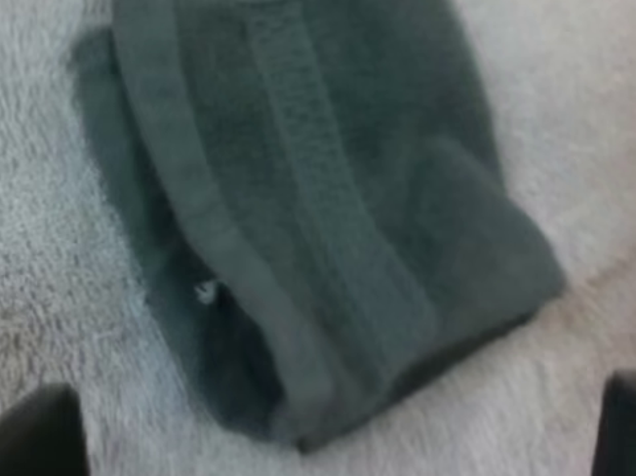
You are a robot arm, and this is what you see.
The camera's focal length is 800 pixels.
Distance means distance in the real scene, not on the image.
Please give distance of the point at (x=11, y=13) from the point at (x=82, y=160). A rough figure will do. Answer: Around 0.05 m.
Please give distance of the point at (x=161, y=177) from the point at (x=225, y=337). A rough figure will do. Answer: Around 0.05 m.
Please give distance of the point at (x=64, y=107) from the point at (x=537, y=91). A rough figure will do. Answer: Around 0.24 m.
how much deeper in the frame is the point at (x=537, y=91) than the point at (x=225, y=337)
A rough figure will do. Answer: Looks like 0.15 m.
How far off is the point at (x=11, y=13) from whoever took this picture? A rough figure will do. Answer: The point at (x=11, y=13) sits about 0.24 m away.
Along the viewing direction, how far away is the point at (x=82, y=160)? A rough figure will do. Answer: Approximately 0.24 m.
